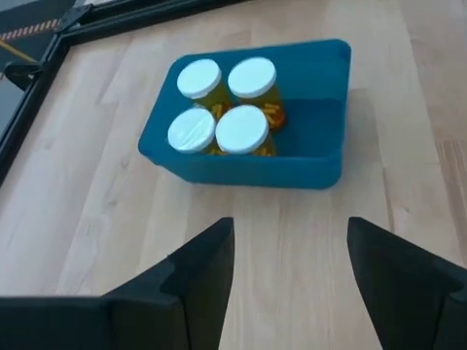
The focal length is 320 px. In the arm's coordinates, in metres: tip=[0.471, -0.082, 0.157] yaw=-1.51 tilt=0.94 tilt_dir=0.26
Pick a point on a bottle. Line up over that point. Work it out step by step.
Bottle: pixel (252, 79)
Spot straight below the gripper: (332, 309)
Error right in the image ≈ -0.043 m
Error up in the image ≈ 0.183 m
Image right, in the arm's axes = (cos(yaw), sin(yaw)) = (cos(-1.51), sin(-1.51)) = (0.061, -0.998)
Image up, in the arm's axes = (-sin(yaw), cos(yaw)) = (0.998, 0.061)
Move = error right · image right + error up · image up = -0.043 · (0.061, -0.998) + 0.183 · (0.998, 0.061) = (0.180, 0.054) m
New position = tip + move = (0.471, -0.082) + (0.180, 0.054) = (0.651, -0.028) m
Length of the move = √(0.180² + 0.054²) = 0.188 m
Lined up before the move (within 0.02 m)? 0.188 ≥ 0.02, so no
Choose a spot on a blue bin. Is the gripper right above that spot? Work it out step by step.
Blue bin: pixel (312, 62)
Spot straight below the gripper: (332, 309)
Error right in the image ≈ 0.011 m (as if seen from straight overhead; perspective puts the point's pixel left of the landing spot)
Error up in the image ≈ 0.207 m
Image right, in the arm's axes = (cos(yaw), sin(yaw)) = (cos(-1.51), sin(-1.51)) = (0.061, -0.998)
Image up, in the arm's axes = (-sin(yaw), cos(yaw)) = (0.998, 0.061)
Move = error right · image right + error up · image up = 0.011 · (0.061, -0.998) + 0.207 · (0.998, 0.061) = (0.207, 0.002) m
New position = tip + move = (0.471, -0.082) + (0.207, 0.002) = (0.678, -0.080) m
Length of the move = √(0.207² + 0.002²) = 0.207 m
Lined up (within 0.02 m)? 0.207 ≥ 0.02, so no
